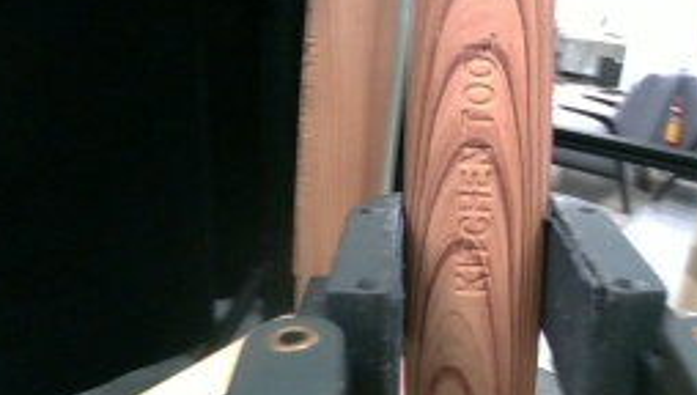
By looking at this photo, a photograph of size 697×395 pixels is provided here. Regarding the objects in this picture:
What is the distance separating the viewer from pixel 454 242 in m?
0.095

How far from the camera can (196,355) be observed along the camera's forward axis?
1576 mm

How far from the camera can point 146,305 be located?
4.677 feet

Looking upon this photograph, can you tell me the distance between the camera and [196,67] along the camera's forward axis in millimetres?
1343

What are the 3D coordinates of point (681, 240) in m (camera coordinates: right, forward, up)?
(1.625, 2.700, -0.204)

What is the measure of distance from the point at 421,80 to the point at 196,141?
134.8 centimetres

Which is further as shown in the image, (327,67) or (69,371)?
(69,371)

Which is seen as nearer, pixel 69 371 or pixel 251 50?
pixel 69 371

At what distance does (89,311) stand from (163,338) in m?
0.220

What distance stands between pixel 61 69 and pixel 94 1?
134 millimetres

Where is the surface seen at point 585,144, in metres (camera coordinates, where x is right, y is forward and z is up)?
(0.452, 1.089, 0.103)

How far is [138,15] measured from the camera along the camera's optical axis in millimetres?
1207

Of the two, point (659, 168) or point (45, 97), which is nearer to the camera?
point (659, 168)

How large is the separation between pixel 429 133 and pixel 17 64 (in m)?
1.144

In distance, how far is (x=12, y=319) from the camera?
1.201 m

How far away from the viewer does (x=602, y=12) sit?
14.519 ft

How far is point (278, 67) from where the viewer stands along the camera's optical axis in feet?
4.690

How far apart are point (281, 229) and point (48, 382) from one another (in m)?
0.604

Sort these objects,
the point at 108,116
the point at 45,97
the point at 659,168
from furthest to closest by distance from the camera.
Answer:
the point at 108,116 > the point at 45,97 > the point at 659,168

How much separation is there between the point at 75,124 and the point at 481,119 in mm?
1209

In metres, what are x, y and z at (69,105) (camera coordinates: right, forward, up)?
(-0.492, 1.163, 0.163)

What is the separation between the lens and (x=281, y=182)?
1.538 metres

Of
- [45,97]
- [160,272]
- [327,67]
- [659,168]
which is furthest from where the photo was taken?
[160,272]
